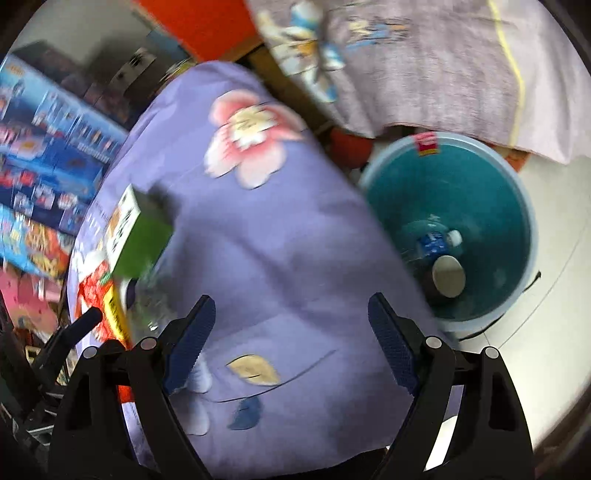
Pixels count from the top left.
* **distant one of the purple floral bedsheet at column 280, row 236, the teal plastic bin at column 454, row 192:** teal plastic bin
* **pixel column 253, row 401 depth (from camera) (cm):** 16.3
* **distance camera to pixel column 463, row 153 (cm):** 21.3
